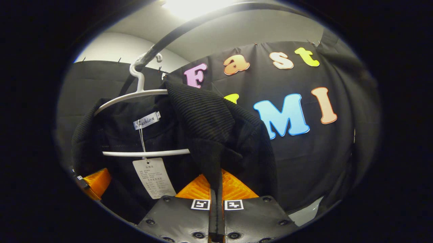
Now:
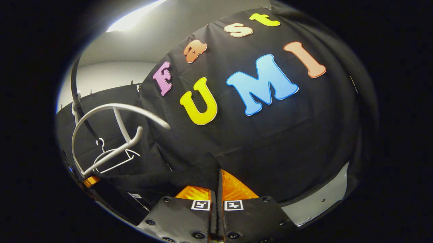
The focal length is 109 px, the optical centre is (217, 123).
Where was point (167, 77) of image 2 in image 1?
[199, 79]
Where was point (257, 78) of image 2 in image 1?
[280, 111]
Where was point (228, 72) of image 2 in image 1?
[258, 97]
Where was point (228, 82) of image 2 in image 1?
[255, 106]
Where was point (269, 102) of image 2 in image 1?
[282, 134]
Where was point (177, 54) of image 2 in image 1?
[216, 61]
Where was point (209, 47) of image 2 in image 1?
[250, 67]
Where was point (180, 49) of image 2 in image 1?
[222, 57]
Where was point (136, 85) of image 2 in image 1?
[163, 72]
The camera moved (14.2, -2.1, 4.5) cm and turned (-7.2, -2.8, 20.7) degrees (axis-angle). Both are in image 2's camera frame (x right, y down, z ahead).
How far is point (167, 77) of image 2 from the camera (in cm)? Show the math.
Match in image 1: (199, 79)
Lens distortion: too large to triangulate
Depth ≈ 78.3 cm
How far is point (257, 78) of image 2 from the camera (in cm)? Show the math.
Match in image 1: (280, 111)
Lens distortion: too large to triangulate
Depth ≈ 50.8 cm
